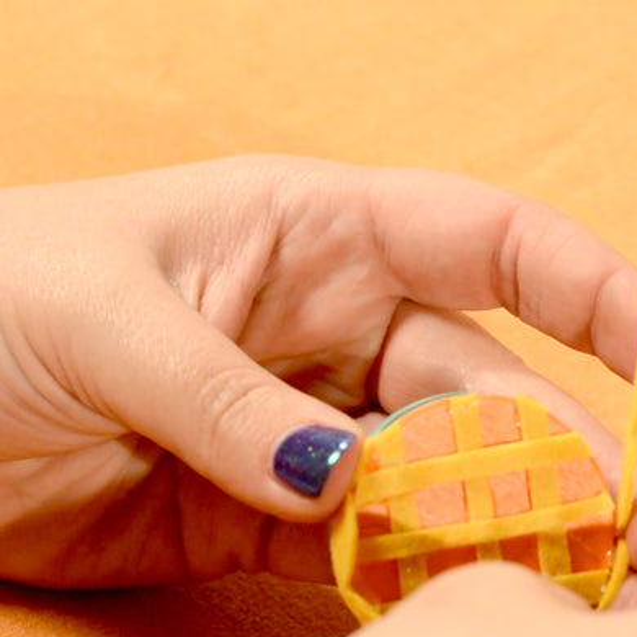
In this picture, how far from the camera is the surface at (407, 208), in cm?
Roughly 31.5 cm from the viewpoint.
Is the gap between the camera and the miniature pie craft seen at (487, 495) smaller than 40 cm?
Yes.
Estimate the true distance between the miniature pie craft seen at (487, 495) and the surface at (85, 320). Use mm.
68 mm or so.
